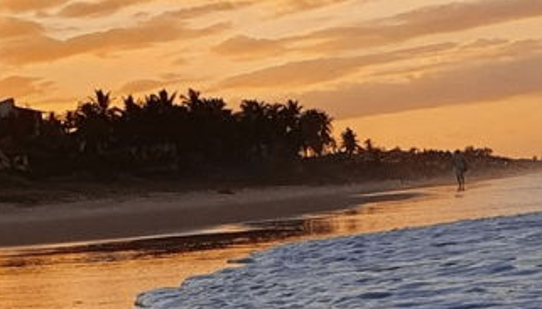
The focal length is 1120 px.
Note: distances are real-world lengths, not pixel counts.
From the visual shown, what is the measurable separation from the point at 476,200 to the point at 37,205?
30.7m

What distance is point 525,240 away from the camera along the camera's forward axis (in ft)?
59.4

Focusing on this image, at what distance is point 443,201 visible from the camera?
4689 centimetres

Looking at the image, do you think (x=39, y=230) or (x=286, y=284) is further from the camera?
(x=39, y=230)

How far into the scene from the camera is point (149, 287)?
15.6 m

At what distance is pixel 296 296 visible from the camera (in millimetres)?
13133

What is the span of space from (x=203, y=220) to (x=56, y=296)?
28639mm

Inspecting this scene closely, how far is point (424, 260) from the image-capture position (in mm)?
16261

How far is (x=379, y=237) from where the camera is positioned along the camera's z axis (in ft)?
75.8

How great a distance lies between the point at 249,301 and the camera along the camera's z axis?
1299 centimetres

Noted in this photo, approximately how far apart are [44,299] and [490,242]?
7.66 metres

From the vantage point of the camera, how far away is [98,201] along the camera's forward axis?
71154 millimetres

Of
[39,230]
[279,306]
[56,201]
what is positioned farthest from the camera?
[56,201]

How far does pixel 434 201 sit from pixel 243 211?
29.0 ft

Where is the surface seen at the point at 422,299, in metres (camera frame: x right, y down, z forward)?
(1.55, 1.49, 11.76)

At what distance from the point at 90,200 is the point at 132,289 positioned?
59.6 meters

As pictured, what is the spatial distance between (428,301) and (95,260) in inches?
448

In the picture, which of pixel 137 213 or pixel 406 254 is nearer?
pixel 406 254

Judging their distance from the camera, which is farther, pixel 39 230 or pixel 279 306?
pixel 39 230

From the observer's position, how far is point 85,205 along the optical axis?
220ft

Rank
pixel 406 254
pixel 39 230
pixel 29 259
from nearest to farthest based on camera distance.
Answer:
pixel 406 254 → pixel 29 259 → pixel 39 230

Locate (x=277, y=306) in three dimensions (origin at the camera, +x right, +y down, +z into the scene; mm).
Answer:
(68, 1649, 12296)

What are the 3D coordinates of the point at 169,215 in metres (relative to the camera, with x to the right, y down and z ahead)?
(-4.63, 2.78, 51.29)
